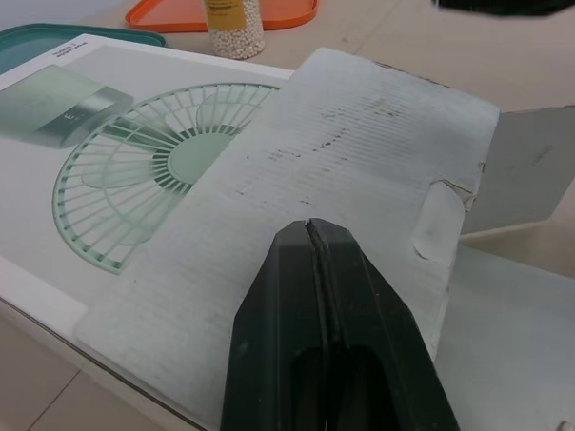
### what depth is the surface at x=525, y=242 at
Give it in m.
It's 0.222 m away.

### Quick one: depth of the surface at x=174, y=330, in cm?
I'd say 9.5 cm.

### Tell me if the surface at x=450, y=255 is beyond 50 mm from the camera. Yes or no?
yes

